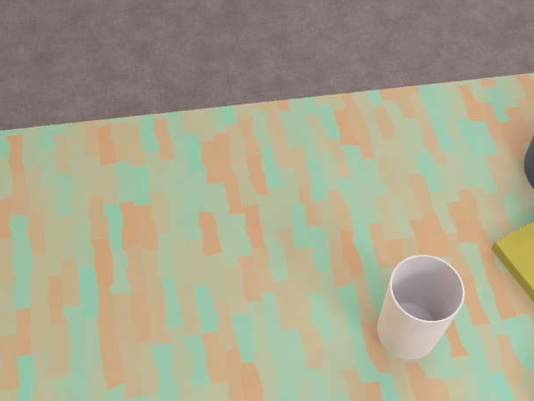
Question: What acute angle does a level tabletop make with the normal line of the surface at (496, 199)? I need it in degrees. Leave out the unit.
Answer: 90

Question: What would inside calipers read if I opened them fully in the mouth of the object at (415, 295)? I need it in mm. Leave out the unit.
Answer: 60

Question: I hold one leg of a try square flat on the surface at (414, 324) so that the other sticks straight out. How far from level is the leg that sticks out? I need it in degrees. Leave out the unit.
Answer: 2

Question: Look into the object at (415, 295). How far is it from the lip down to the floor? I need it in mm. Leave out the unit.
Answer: 83

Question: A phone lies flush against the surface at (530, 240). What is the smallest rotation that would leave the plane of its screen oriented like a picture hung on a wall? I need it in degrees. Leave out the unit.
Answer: 90

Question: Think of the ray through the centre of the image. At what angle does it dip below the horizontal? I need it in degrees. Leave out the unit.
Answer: 57

